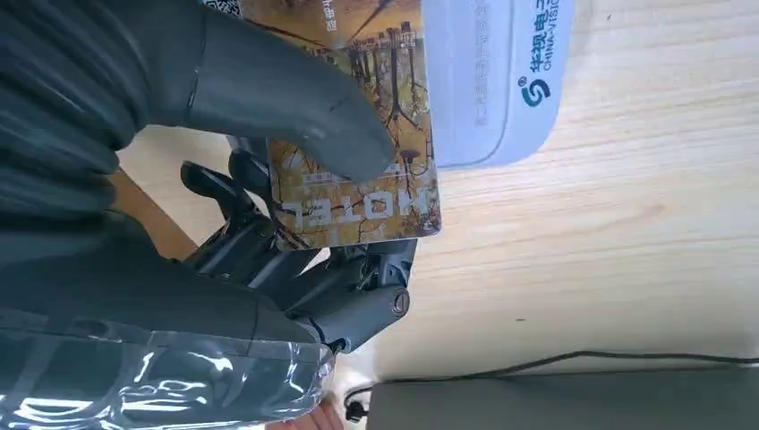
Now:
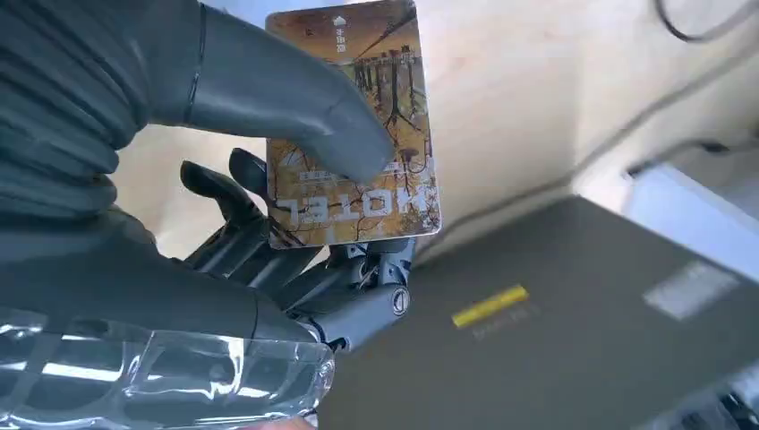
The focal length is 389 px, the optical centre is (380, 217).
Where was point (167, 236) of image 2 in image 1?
hidden
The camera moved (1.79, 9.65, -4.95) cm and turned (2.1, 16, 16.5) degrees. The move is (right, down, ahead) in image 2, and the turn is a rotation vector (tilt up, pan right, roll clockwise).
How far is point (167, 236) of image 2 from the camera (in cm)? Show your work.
Same point in image 1: hidden, so can't triangulate
Depth ≈ 33.1 cm
